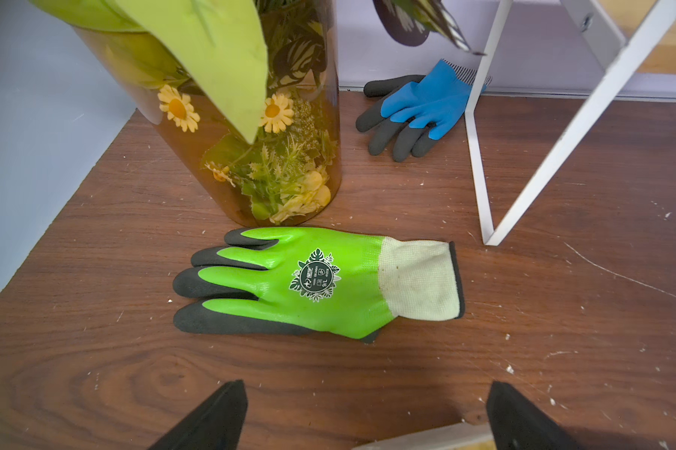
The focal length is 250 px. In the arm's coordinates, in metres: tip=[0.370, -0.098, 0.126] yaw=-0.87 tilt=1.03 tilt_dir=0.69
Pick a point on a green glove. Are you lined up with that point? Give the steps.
Green glove: at (299, 280)
Spot straight below the gripper: (357, 397)
Gap right in the image ≈ -0.050 m
Gap up in the image ≈ 0.079 m
Image right, in the arm's axes = (cos(yaw), sin(yaw)) = (cos(-0.87), sin(-0.87)) = (0.645, -0.764)
Image up, in the arm's axes = (-sin(yaw), cos(yaw)) = (0.764, 0.645)
Move = gap right × image right + gap up × image up = -0.050 × (0.645, -0.764) + 0.079 × (0.764, 0.645) = (0.028, 0.089) m
New position = tip + move = (0.370, -0.098) + (0.028, 0.089) = (0.398, -0.009) m
Distance to move = √(0.028² + 0.089²) = 0.093 m
Lined up (within 0.02 m)? 0.093 ≥ 0.02, so no
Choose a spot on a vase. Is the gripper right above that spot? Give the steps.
Vase: at (271, 182)
Spot straight below the gripper: (357, 397)
Gap right in the image ≈ -0.072 m
Gap up in the image ≈ 0.142 m
Image right, in the arm's axes = (cos(yaw), sin(yaw)) = (cos(-0.87), sin(-0.87)) = (0.645, -0.764)
Image up, in the arm's axes = (-sin(yaw), cos(yaw)) = (0.764, 0.645)
Move = gap right × image right + gap up × image up = -0.072 × (0.645, -0.764) + 0.142 × (0.764, 0.645) = (0.062, 0.147) m
New position = tip + move = (0.370, -0.098) + (0.062, 0.147) = (0.432, 0.049) m
Distance to move = √(0.062² + 0.147²) = 0.160 m
Lined up (within 0.02 m)? 0.160 ≥ 0.02, so no
